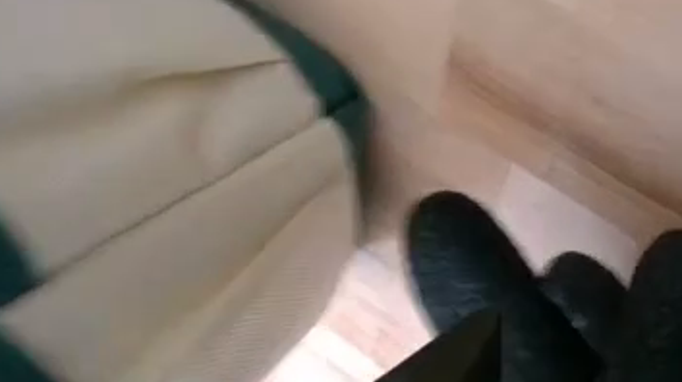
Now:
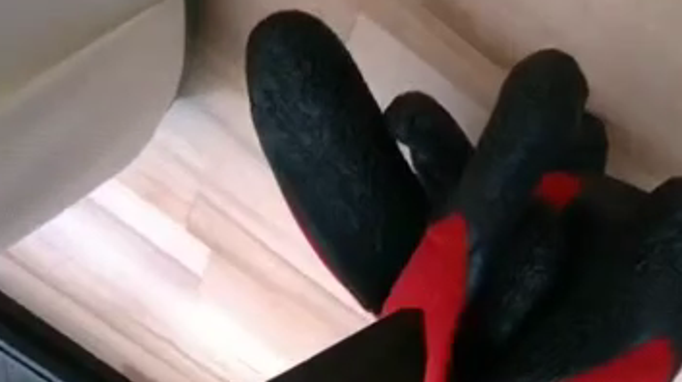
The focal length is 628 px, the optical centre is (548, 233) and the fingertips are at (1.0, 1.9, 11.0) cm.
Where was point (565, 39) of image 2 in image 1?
out of view
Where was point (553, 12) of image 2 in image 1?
out of view
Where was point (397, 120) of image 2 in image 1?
[553, 289]
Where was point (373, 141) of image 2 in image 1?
[535, 312]
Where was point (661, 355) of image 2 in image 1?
out of view
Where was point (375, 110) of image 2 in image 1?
[529, 279]
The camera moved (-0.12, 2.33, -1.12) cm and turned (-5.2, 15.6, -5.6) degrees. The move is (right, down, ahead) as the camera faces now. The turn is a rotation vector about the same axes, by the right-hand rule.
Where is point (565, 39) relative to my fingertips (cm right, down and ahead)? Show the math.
In image 1: out of view, so can't triangulate
Depth by eye ≈ 15.5 cm
Right of the camera = (x - centre x) × depth / focal length = (565 - 548) × 15.5 / 628 = 0.4 cm
Down from the camera = (y - centre y) × depth / focal length = (39 - 233) × 15.5 / 628 = -4.8 cm
Offset = (right, down, depth) - fingertips = (0.4, -4.8, 15.5) - (1.0, 1.9, 11.0) = (-0.6, -6.7, 4.5) cm
Would the fingertips close on that exact spot? no
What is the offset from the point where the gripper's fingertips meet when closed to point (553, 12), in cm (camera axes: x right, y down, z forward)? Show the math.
In image 1: out of view, so can't triangulate
Depth by eye ≈ 15.2 cm
Right of the camera = (x - centre x) × depth / focal length = (553 - 548) × 15.2 / 628 = 0.1 cm
Down from the camera = (y - centre y) × depth / focal length = (12 - 233) × 15.2 / 628 = -5.3 cm
Offset = (right, down, depth) - fingertips = (0.1, -5.3, 15.2) - (1.0, 1.9, 11.0) = (-0.9, -7.2, 4.2) cm
Would the fingertips close on that exact spot? no
